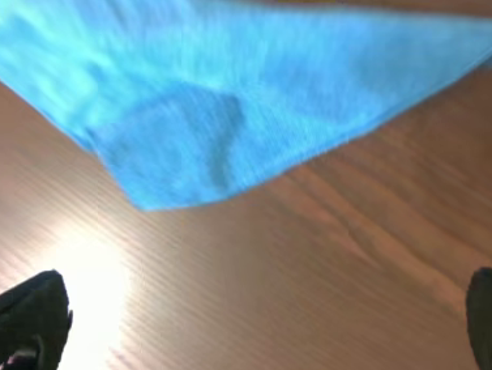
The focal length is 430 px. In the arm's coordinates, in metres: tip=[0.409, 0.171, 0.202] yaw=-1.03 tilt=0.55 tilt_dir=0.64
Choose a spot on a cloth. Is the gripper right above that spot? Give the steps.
Cloth: at (205, 84)
Going straight down, the gripper lands at: (279, 232)
Gap right in the image ≈ -0.054 m
Gap up in the image ≈ 0.107 m
Image right, in the arm's axes = (cos(yaw), sin(yaw)) = (cos(-1.03), sin(-1.03)) = (0.515, -0.857)
Image up, in the arm's axes = (-sin(yaw), cos(yaw)) = (0.857, 0.515)
Move = gap right * image right + gap up * image up = -0.054 * (0.515, -0.857) + 0.107 * (0.857, 0.515) = (0.064, 0.101) m
Goal = tip + move = (0.409, 0.171) + (0.064, 0.101) = (0.473, 0.272) m
Distance to move = sqrt(0.064^2 + 0.101^2) = 0.120 m
Lined up (within 0.02 m)? 0.120 >= 0.02, so no
